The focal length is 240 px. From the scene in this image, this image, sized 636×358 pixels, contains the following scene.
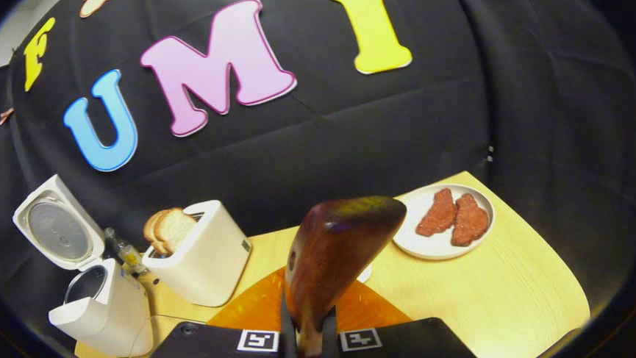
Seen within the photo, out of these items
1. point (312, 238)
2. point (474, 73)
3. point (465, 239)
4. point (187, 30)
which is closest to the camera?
point (312, 238)

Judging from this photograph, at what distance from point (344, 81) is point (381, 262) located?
1.514ft

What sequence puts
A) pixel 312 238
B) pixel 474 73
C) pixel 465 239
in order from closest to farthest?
pixel 312 238, pixel 465 239, pixel 474 73

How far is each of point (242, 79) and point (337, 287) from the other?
0.555 meters

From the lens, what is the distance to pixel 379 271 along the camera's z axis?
1.178 feet

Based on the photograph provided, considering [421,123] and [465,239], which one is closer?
[465,239]

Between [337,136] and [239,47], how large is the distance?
356mm

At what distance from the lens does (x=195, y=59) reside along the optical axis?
1.473 feet

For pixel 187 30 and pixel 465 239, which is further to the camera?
pixel 187 30

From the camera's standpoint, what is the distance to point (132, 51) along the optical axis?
0.390m

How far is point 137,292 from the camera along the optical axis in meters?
0.348

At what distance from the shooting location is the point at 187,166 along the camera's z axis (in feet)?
1.879

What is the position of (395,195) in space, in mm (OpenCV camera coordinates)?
(238, 58, 689)

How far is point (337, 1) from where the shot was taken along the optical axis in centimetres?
42.3

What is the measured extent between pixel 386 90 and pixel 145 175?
0.731m

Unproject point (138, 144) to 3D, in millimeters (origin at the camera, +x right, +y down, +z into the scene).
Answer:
(-510, -102, 516)

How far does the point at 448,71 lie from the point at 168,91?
77.4cm

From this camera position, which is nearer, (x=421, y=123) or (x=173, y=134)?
(x=173, y=134)

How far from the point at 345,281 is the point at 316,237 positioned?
0.025 meters

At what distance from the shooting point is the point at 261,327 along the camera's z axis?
76 millimetres

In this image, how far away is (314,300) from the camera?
0.078 meters

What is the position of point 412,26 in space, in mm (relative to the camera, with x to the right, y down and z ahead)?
(264, -461, 465)

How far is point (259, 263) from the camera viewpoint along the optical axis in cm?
48.0
